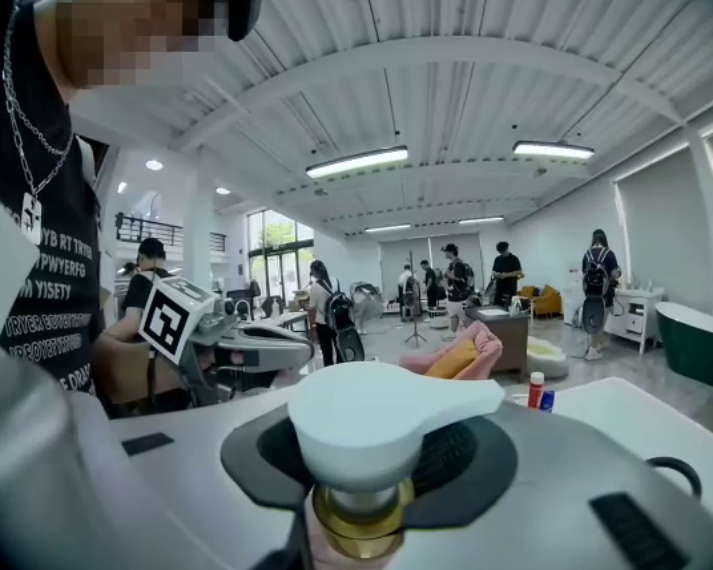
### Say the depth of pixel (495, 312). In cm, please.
180.9 cm.

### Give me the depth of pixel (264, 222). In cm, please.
488.7 cm.

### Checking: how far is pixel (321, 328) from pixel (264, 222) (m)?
4.112 m.

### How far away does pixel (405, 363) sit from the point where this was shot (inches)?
55.2 in.

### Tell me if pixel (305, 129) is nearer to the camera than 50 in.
No.

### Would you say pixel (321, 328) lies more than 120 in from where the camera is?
No.

